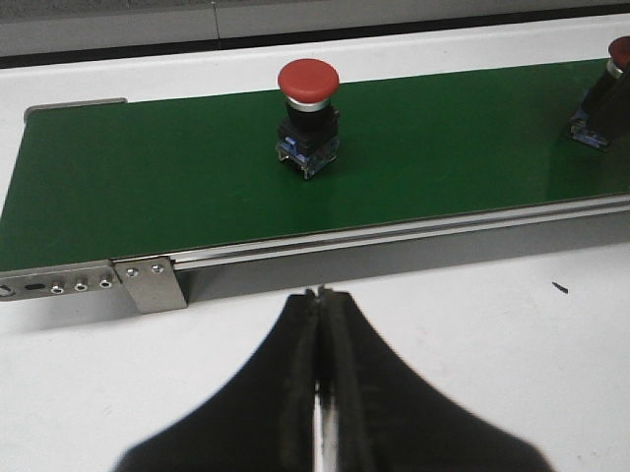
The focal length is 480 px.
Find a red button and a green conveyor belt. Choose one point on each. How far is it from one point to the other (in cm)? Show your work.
Red button: pixel (309, 81), depth ~ 28.8 cm
Green conveyor belt: pixel (167, 176), depth ~ 34.4 cm
Offset in the image plane ~ 11.4 cm
Depth offset = 34.4 - 28.8 = 5.6 cm
Total distance = sqrt(offset in the image plane**2 + depth offset**2) = sqrt(11.4**2 + 5.6**2) = 12.7 cm
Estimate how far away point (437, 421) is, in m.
0.065
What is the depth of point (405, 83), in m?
0.411
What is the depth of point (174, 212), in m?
0.325
